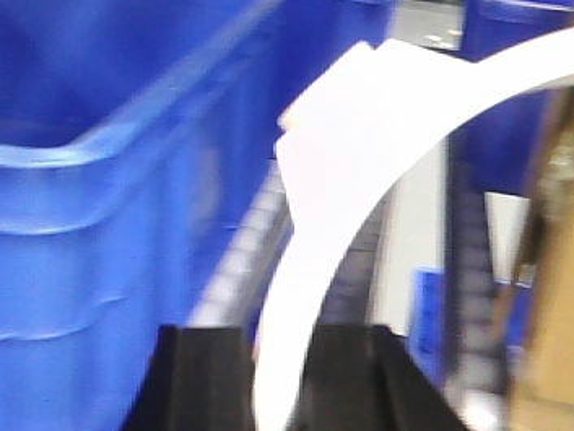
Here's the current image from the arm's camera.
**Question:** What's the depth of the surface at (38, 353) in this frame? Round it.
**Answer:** Roughly 32 centimetres.

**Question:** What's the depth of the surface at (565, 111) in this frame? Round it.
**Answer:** Roughly 37 centimetres.

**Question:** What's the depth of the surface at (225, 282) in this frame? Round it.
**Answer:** Roughly 53 centimetres.

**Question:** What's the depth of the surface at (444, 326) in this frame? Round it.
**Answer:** Roughly 53 centimetres.

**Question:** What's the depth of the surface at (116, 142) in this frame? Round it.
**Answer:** Roughly 30 centimetres.

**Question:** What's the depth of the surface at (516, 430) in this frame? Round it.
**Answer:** Roughly 42 centimetres.

